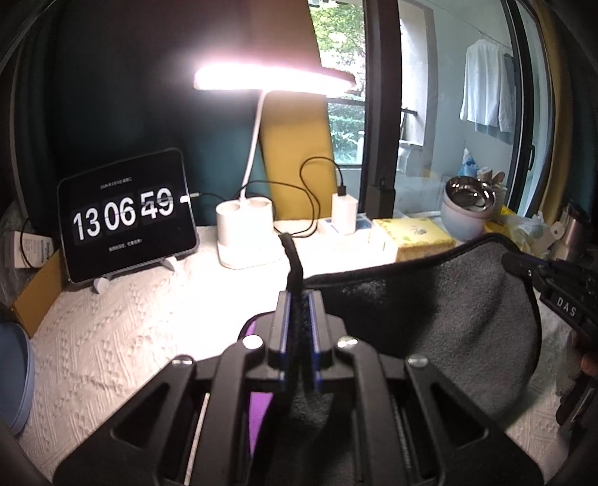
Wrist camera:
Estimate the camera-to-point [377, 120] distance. Approximately 46.9 centimetres
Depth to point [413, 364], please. Approximately 6.5 centimetres
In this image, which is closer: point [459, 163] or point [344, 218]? Point [344, 218]
